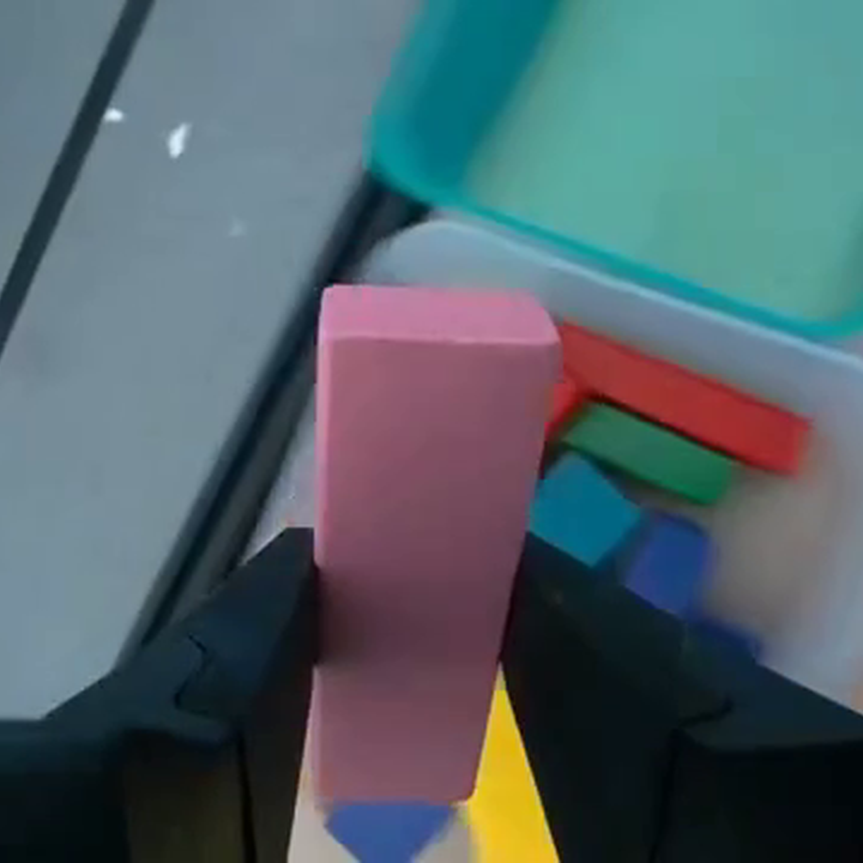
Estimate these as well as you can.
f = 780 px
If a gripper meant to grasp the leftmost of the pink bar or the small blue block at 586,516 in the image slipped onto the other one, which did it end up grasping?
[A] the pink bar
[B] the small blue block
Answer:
B
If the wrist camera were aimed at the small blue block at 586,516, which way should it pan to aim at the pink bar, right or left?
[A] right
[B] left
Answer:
B
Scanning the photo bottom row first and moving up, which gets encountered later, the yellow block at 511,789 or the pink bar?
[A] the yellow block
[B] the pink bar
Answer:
B
